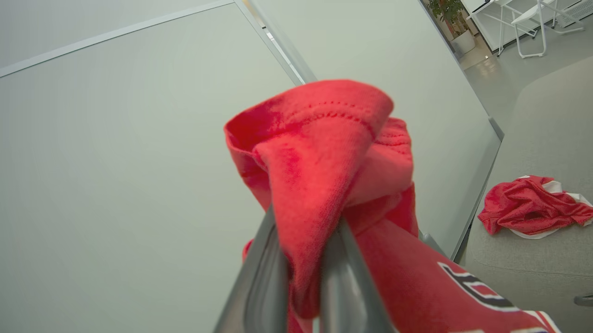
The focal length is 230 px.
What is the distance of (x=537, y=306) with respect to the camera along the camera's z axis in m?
0.36

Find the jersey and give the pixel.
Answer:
(324, 152)

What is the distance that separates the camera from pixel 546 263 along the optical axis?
389 millimetres

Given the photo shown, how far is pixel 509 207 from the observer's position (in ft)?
1.49

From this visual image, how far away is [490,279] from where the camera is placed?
1.435 feet
